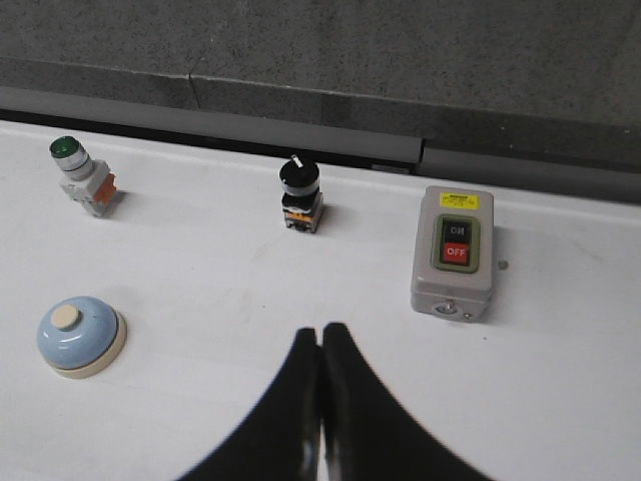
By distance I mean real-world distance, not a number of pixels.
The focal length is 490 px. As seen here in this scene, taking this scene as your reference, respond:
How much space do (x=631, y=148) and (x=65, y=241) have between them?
507mm

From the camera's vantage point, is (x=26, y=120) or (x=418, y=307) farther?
(x=26, y=120)

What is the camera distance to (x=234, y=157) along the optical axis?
53.2 cm

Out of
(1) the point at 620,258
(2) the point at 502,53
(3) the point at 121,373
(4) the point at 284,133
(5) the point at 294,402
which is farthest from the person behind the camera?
(4) the point at 284,133

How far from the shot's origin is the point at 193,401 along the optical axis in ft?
1.225

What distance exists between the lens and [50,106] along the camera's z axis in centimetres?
56.8

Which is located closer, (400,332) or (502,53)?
(400,332)

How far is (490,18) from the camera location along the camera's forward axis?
1.645 ft

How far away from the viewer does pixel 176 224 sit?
479 millimetres

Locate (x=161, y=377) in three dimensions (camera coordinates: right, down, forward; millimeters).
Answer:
(-121, 115, 386)

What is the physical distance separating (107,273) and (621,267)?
45.0cm

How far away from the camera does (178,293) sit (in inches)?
17.01

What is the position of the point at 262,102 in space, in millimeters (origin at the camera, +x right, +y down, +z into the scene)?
(-51, -119, 465)

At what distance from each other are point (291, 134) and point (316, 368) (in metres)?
0.439

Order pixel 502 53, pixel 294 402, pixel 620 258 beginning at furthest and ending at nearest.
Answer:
1. pixel 502 53
2. pixel 620 258
3. pixel 294 402

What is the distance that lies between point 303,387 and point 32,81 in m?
0.559

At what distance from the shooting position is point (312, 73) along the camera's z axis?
0.457 meters

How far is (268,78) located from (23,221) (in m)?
0.279

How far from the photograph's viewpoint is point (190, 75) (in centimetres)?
46.5

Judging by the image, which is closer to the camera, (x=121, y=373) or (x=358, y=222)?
(x=121, y=373)

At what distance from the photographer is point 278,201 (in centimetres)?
49.1

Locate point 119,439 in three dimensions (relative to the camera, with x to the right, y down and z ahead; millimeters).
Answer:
(-142, 151, 358)

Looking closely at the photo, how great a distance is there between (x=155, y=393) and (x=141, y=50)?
0.326 m
